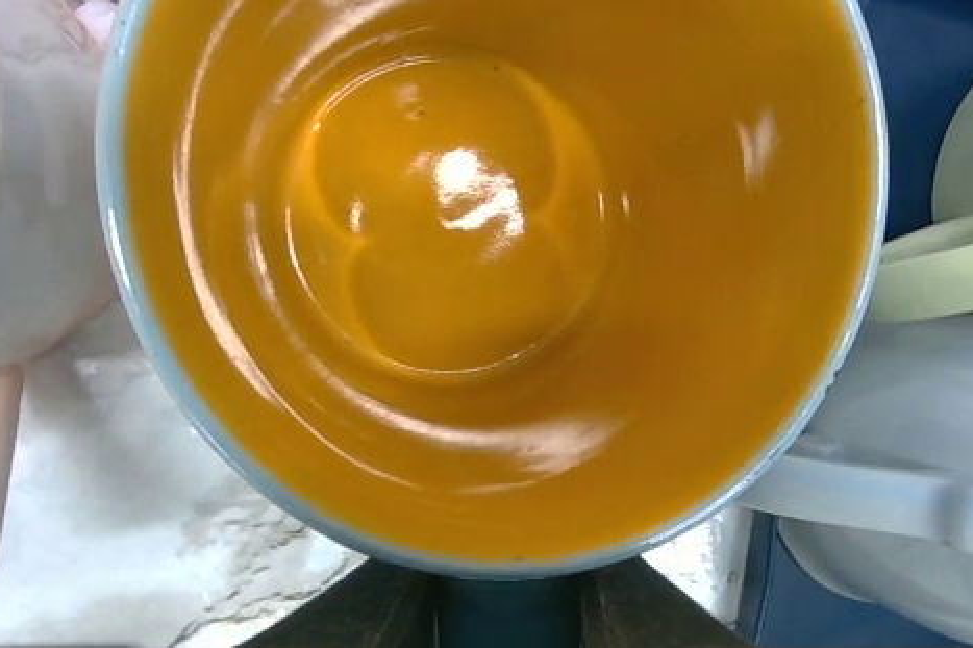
Question: If the gripper wants to line up with the dark blue tray at (944,15), which way should it move laterally?
Answer: right

Question: Would a 0.2 metres advance along the gripper axis move the fingertips beyond the level of the dark blue tray at (944,15)?
Answer: yes

